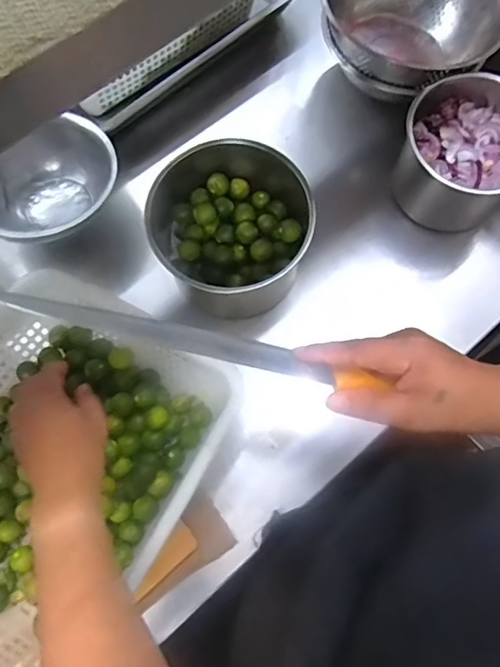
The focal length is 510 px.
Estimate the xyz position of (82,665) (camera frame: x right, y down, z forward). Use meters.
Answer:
(-0.107, 0.213, 0.321)

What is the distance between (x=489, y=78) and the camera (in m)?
0.598

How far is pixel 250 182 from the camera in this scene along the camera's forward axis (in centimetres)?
62.4

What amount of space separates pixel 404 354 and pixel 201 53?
0.559 metres

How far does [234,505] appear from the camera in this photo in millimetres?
564

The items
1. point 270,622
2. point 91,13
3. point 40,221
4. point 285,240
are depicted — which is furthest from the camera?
point 40,221

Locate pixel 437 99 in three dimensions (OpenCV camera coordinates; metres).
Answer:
(0.228, -0.283, 0.626)

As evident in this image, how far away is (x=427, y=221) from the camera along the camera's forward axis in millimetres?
658

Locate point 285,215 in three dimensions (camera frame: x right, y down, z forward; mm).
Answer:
(43, -140, 618)

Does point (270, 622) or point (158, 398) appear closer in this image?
point (270, 622)

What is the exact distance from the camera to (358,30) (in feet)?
2.308

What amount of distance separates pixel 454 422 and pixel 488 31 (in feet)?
1.881

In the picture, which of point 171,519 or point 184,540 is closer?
point 171,519

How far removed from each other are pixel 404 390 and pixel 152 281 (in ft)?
1.297

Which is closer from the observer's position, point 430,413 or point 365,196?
point 430,413

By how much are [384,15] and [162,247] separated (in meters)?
0.443

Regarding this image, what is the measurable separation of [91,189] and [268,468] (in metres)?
0.418

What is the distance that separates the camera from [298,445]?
0.600 meters

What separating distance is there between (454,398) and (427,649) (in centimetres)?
16.1

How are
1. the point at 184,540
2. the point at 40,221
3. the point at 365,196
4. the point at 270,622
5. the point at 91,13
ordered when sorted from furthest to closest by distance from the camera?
the point at 365,196 > the point at 40,221 > the point at 184,540 > the point at 270,622 > the point at 91,13

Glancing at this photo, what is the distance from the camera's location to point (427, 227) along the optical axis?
66.1cm

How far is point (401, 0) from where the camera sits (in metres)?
0.691

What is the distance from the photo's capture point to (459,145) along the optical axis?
1.992 ft
